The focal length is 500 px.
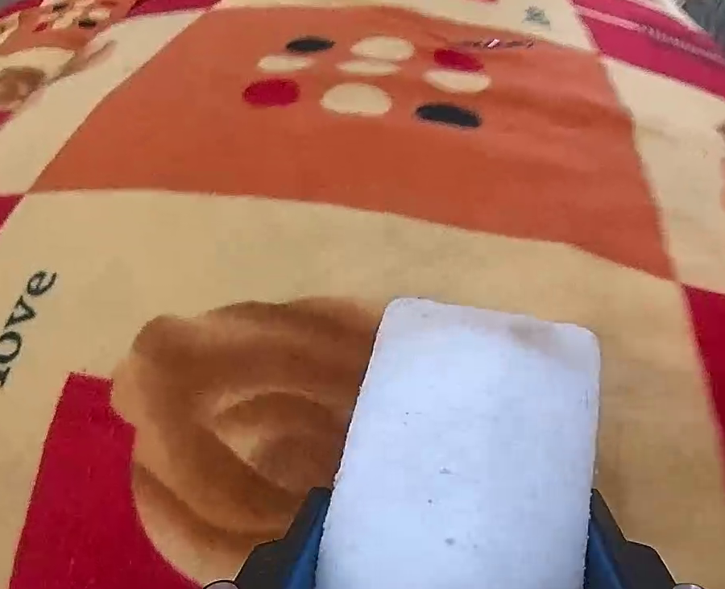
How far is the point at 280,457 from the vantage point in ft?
0.465

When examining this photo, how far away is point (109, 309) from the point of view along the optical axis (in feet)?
0.581

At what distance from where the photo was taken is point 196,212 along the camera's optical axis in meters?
0.208

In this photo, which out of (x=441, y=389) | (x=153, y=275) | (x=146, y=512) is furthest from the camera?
(x=153, y=275)

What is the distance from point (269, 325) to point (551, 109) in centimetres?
21.6

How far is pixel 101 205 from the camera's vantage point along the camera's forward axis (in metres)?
0.215

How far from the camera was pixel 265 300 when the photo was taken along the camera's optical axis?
178 mm

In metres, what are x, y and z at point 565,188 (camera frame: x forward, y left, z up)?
(0.224, -0.096, 0.054)

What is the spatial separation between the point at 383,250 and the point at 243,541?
11.7 cm

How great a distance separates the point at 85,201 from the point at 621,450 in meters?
0.255

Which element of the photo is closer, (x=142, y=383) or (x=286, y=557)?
(x=286, y=557)

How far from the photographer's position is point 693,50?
415 mm

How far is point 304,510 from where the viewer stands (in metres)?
0.100

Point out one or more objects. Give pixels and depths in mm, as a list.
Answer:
- patterned blanket [299,194]: 213 mm
- white foam block [465,491]: 93 mm

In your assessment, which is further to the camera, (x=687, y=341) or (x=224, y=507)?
(x=687, y=341)

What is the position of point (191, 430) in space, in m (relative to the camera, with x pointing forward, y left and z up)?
(0.147, 0.055, -0.040)

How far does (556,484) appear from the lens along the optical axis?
0.300 ft

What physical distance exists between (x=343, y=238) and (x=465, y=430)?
11.2cm
